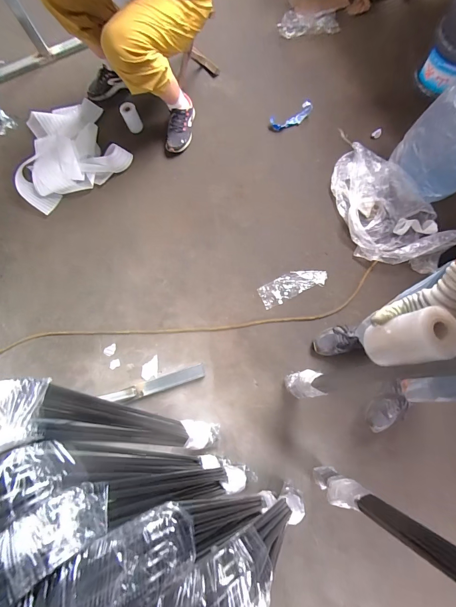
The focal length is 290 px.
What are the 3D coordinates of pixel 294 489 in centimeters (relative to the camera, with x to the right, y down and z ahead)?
(22.0, 61.6, 96.9)

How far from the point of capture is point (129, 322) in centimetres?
115.6

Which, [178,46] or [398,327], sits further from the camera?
[178,46]

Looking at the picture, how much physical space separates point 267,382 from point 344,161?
979 millimetres

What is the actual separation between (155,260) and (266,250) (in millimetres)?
459

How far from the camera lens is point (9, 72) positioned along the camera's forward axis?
1471 mm

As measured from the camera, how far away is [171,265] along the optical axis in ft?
3.96

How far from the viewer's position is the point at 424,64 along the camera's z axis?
1.20 m

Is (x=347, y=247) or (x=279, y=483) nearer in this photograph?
(x=279, y=483)

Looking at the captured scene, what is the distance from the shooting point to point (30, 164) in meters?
1.34

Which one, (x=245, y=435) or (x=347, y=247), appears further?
(x=347, y=247)

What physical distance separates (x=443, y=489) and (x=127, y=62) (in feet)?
5.79

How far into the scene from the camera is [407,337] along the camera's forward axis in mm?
378

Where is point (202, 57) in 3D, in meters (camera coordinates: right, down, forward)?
(-0.124, -1.205, 1.433)

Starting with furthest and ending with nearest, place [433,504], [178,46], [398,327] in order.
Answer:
[178,46] > [433,504] > [398,327]

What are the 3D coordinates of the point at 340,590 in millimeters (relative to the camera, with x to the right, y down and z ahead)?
(349, 897, 913)

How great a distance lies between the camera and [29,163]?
4.378 ft

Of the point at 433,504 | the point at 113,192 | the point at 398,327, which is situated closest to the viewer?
the point at 398,327

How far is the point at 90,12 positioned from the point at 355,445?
1.81 m

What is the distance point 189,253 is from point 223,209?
0.25 m

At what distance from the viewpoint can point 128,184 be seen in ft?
4.28

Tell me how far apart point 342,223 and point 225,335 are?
676mm

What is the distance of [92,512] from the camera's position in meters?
0.32
